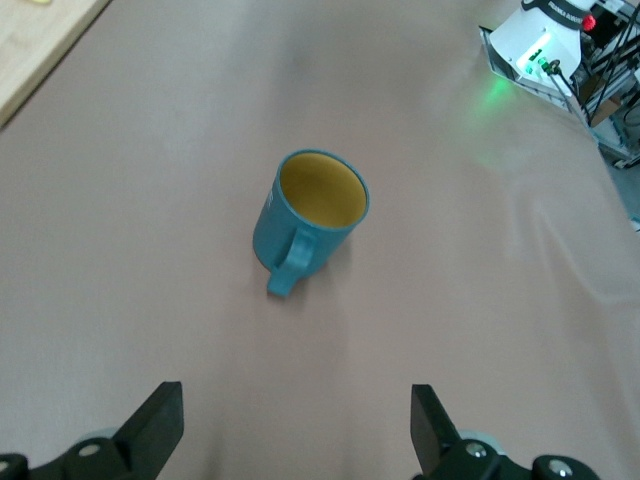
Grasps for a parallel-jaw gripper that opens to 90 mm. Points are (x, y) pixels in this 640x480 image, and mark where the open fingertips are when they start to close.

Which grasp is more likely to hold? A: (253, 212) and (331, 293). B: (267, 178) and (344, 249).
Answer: B

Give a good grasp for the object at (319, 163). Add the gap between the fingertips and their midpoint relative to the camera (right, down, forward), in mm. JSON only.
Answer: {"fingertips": [[271, 175], [341, 251]], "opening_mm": 90, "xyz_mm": [-15, -27, 331]}

